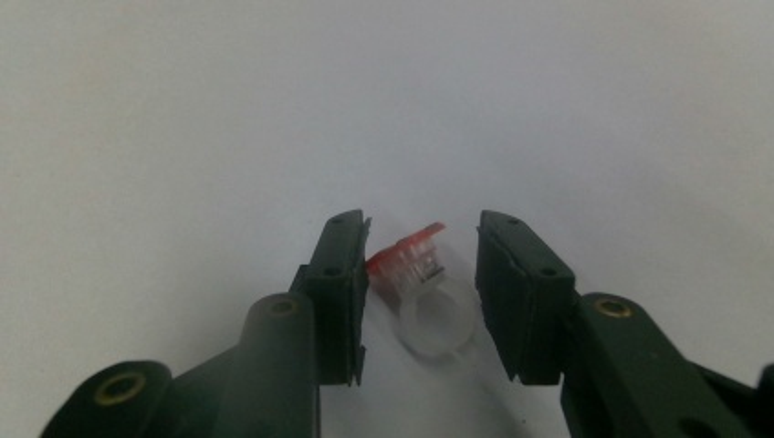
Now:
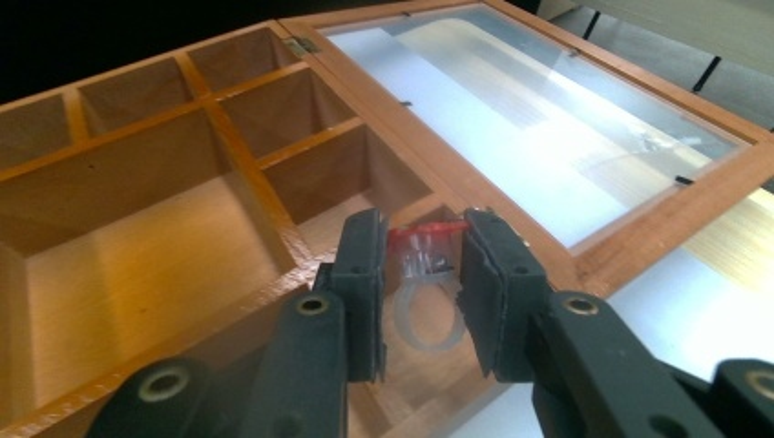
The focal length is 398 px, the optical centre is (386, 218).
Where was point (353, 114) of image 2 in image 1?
out of view
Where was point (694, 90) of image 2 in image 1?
out of view
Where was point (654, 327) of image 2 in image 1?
out of view
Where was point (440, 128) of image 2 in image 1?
out of view
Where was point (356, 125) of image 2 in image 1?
out of view
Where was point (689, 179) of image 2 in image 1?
out of view
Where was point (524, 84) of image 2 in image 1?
out of view
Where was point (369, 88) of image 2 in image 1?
out of view
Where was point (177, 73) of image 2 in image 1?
out of view
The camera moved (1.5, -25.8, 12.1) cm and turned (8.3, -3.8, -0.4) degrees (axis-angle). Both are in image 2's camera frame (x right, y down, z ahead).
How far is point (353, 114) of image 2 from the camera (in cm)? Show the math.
In image 1: out of view, so can't triangulate
Estimated depth ≈ 20.2 cm
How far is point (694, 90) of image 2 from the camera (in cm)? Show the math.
In image 1: out of view, so can't triangulate
Estimated depth ≈ 135.4 cm
